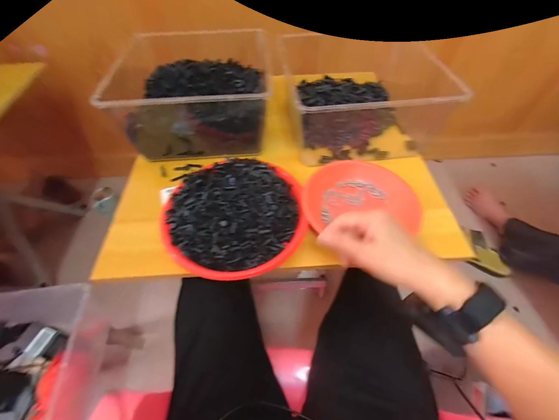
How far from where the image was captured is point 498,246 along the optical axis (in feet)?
3.190

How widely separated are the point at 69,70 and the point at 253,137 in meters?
0.802

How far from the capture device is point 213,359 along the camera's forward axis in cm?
37.7

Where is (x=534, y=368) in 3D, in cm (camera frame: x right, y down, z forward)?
(21.0, 13.0, 21.5)

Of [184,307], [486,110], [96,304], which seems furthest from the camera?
[486,110]

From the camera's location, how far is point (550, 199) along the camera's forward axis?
3.703ft

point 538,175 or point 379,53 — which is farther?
point 538,175

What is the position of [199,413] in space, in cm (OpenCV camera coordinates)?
(-10.7, 27.1, 34.9)

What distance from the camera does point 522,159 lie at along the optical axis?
1.237 meters

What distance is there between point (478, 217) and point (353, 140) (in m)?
0.788

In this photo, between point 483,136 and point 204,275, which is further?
point 483,136

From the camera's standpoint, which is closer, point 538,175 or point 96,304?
point 96,304

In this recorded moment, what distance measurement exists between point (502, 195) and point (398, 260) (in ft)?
4.144

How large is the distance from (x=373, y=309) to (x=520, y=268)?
2.648 feet

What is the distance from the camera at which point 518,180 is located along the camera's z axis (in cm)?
119.4

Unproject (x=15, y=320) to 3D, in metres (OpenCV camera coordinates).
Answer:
(-0.591, 0.248, 0.586)

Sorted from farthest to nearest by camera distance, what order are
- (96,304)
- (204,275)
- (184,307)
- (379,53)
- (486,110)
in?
(486,110) > (379,53) > (96,304) > (184,307) > (204,275)

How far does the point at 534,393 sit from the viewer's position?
0.213 metres

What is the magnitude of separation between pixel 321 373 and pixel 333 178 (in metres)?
0.344

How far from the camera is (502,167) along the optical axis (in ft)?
4.042

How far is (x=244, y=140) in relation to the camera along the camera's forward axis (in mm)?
534

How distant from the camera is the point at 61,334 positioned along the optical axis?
0.569 metres

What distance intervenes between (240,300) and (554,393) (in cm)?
34.2
